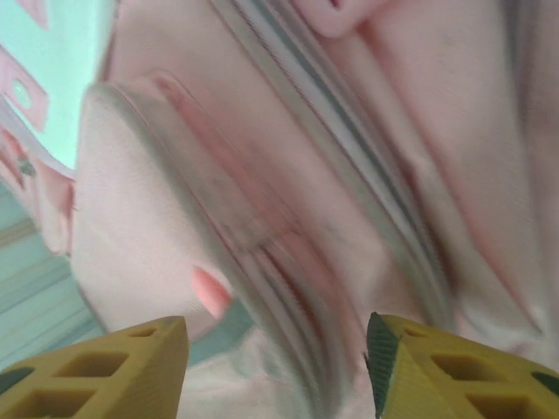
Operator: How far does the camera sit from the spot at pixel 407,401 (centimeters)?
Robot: That's 6.9cm.
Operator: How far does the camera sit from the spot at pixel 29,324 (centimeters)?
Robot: About 61.9cm from the camera.
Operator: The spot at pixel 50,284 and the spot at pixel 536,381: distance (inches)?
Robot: Roughly 30.1in in a straight line.
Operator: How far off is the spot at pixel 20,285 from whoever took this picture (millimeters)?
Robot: Roughly 621mm from the viewpoint.
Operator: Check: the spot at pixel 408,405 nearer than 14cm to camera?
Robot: Yes
